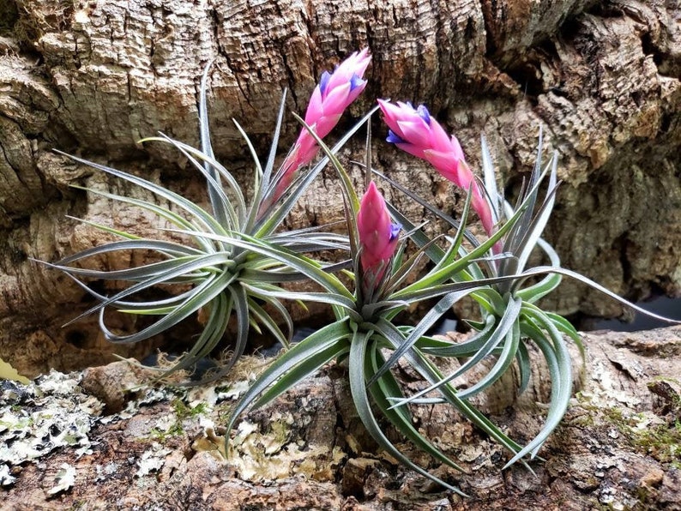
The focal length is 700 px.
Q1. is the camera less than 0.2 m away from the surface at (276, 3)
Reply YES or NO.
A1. NO

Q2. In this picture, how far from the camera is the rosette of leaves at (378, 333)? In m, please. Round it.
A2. 0.31

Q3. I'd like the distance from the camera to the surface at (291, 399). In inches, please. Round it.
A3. 13

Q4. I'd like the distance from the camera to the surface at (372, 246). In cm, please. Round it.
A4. 28

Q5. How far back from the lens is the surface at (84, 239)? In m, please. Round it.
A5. 0.42

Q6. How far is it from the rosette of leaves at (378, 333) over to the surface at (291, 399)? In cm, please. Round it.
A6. 6

